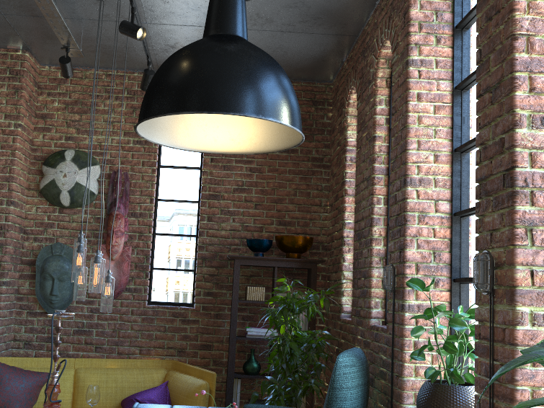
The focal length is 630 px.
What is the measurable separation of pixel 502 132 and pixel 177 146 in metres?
1.13

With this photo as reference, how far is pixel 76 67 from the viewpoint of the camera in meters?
5.68

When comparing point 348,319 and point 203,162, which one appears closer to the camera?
point 348,319

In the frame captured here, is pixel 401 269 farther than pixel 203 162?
No

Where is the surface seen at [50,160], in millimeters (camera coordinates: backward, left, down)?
(-5444, 1932, -381)

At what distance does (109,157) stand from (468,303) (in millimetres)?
3535

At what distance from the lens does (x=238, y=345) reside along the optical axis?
18.0 ft

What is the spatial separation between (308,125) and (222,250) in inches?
54.2

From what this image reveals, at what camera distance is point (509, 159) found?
2.20 metres

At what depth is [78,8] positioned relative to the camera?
4.47 metres

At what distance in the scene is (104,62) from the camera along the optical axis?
5547mm

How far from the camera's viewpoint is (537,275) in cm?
213

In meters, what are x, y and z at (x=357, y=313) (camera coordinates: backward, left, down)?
(-4.31, -0.58, 0.74)

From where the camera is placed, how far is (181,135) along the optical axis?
7.16ft

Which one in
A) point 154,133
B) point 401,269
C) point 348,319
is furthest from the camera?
point 348,319

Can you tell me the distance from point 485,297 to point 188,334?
140 inches

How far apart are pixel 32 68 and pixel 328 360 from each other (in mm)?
3596

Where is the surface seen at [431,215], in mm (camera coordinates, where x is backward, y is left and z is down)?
(-3383, -832, 62)

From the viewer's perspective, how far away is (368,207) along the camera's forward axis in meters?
4.23

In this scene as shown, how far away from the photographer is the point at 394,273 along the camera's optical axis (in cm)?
346

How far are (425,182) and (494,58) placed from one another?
1.11 meters

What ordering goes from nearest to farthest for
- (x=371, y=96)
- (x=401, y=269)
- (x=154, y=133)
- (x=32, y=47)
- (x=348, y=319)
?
(x=154, y=133) < (x=401, y=269) < (x=371, y=96) < (x=348, y=319) < (x=32, y=47)
